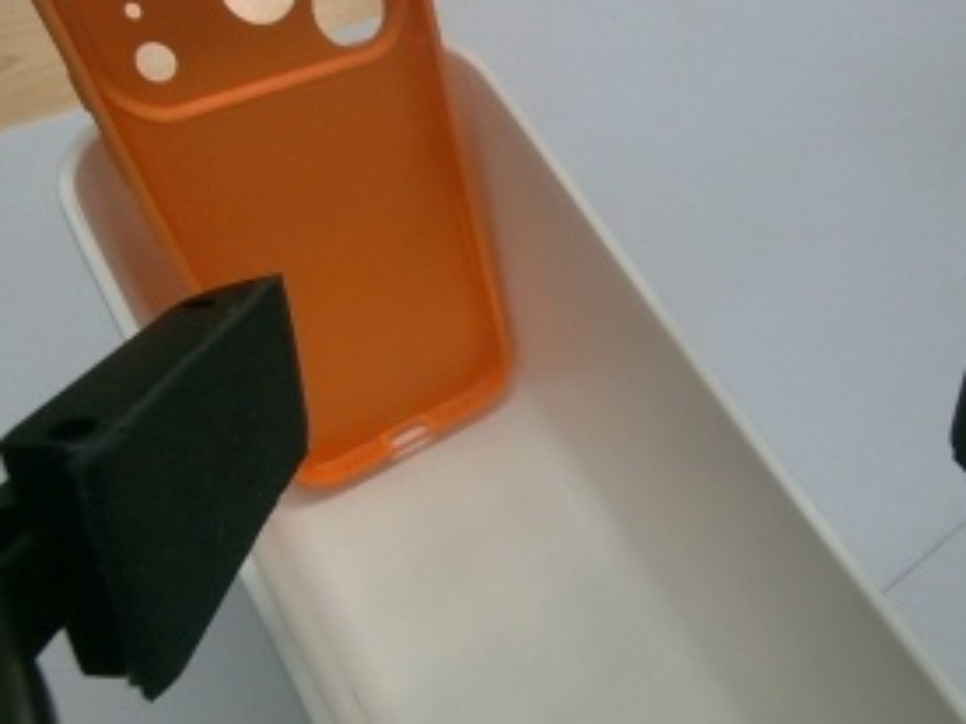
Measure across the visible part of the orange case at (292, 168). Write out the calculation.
Real span ≈ 7.4 cm
Opposite edges: (158, 233), (445, 95)
Apparent span = √((445 − 158)² + (233 − 95)²) = 318 px
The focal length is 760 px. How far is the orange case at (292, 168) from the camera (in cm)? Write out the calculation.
Depth = focal length × real span ÷ apparent span = 760 × 7.4 ÷ 318 = 17.7 cm
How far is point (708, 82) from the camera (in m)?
0.333
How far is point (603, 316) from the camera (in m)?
0.179
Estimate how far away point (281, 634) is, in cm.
11.9
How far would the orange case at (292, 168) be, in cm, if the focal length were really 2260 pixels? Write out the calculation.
Depth = focal length × real span ÷ apparent span = 2260 × 7.4 ÷ 318 = 52.6 cm
